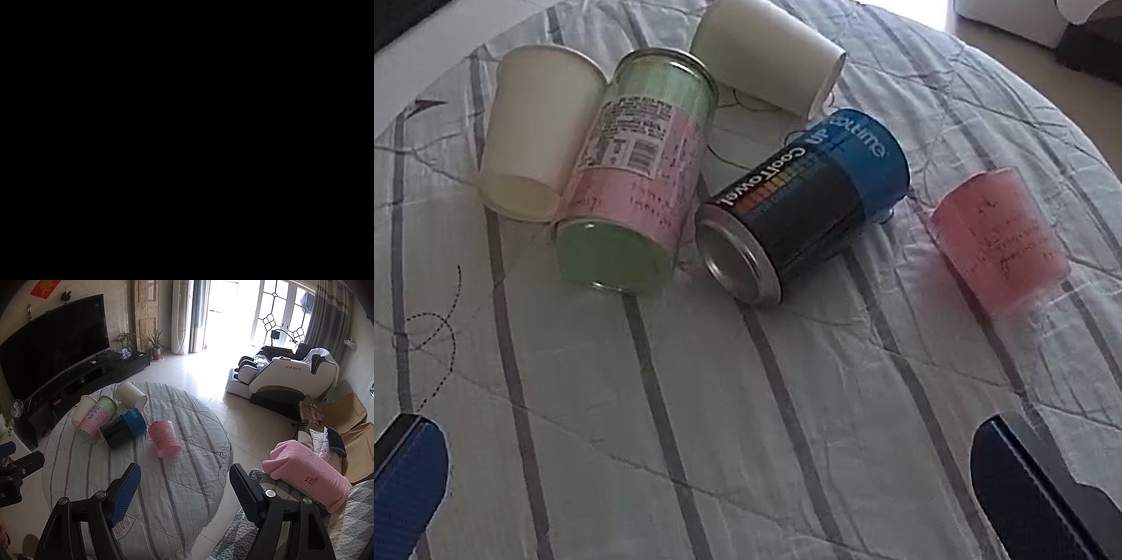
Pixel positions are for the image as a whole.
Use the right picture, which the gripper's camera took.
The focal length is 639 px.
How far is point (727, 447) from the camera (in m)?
0.295
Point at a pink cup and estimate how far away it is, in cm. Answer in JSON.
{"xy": [995, 246], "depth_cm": 30.9}
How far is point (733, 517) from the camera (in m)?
0.274
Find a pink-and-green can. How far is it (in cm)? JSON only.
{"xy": [639, 172], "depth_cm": 31.4}
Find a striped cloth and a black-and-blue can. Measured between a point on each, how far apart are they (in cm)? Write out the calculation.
Striped cloth: at (720, 487), depth ≈ 28.3 cm
Black-and-blue can: at (802, 202), depth ≈ 31.0 cm
Difference across the image ≈ 14.0 cm
Depth difference = 31.0 - 28.3 = 2.7 cm
Distance = √(difference across the image² + depth difference²) = √(14.0² + 2.7²) = 14.3 cm
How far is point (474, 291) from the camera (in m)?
0.341
